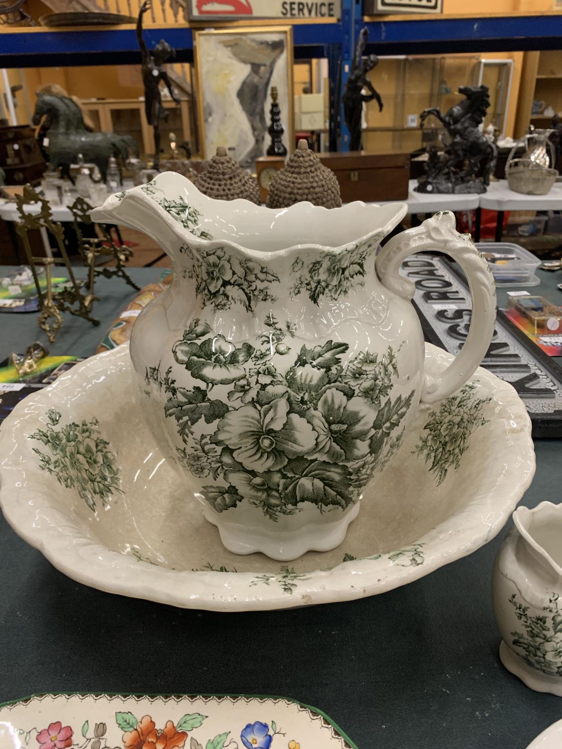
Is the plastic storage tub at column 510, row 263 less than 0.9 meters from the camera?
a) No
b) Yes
a)
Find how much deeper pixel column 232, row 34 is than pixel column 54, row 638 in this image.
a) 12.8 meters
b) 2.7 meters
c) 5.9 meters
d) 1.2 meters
d)
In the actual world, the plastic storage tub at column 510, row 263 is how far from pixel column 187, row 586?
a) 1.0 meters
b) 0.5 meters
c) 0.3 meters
a)
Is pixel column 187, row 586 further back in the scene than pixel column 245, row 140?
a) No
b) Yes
a)
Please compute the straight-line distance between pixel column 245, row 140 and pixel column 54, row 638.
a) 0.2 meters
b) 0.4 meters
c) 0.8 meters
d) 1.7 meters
d)
